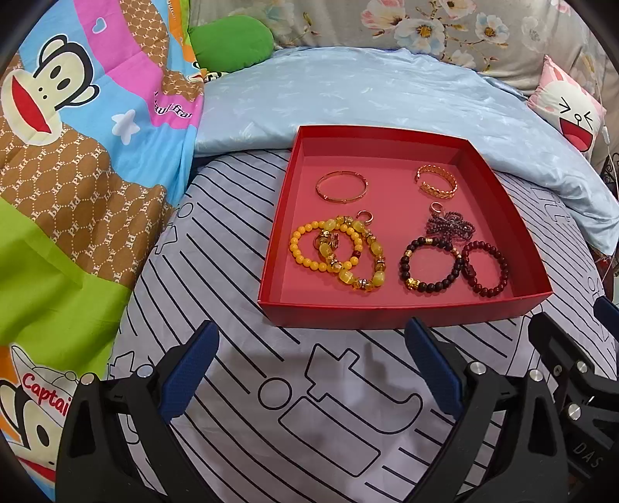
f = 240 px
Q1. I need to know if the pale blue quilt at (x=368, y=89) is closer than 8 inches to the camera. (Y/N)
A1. N.

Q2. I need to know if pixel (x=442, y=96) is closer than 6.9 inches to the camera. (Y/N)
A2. N.

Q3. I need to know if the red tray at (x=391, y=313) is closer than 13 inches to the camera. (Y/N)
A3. Y.

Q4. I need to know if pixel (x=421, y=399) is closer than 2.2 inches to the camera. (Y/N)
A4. N.

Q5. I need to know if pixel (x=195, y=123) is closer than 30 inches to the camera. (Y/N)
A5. Y.

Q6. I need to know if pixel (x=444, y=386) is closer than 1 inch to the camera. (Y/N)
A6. N.

